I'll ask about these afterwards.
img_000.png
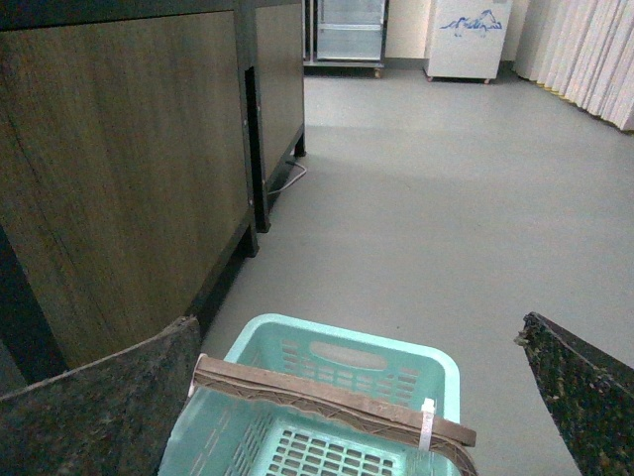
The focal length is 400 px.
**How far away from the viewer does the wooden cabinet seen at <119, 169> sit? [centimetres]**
44.2 centimeters

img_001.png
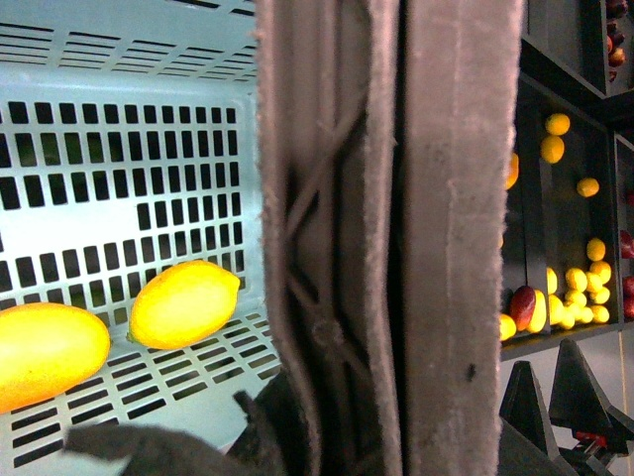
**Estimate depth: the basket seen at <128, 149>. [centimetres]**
29.2 centimeters

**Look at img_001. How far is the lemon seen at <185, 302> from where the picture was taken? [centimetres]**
29.0 centimeters

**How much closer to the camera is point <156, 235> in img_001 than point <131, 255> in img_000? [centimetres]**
15.9 centimeters

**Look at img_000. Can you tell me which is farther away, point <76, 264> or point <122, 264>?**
point <122, 264>

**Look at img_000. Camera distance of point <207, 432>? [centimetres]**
43.1 centimeters

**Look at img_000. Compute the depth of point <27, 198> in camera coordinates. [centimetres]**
31.2 centimeters

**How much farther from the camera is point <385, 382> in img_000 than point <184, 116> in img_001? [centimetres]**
22.6 centimeters

